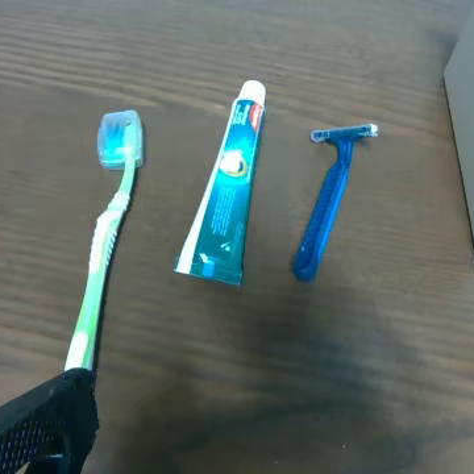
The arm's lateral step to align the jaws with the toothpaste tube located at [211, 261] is 4 cm to the left.
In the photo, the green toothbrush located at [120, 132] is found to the left of the gripper.
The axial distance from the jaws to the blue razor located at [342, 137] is 22 cm.
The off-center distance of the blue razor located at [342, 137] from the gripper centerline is 4 cm to the right.
